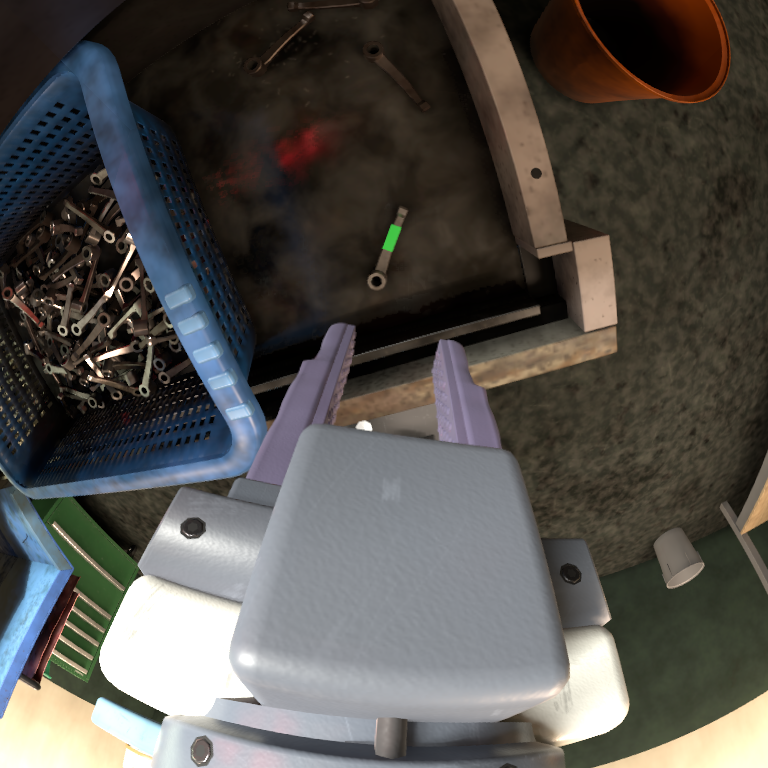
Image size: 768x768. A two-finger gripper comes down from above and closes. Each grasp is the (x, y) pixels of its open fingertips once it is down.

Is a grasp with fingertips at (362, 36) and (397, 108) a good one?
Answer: Yes

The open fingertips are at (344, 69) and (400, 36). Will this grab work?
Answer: Yes

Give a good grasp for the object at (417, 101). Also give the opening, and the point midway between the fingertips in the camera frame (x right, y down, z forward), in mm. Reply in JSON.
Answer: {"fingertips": [[373, 38], [389, 98]], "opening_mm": 57, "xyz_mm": [-2, -247, 221]}

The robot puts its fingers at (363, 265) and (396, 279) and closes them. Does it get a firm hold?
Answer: Yes

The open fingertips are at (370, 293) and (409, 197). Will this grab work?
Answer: Yes

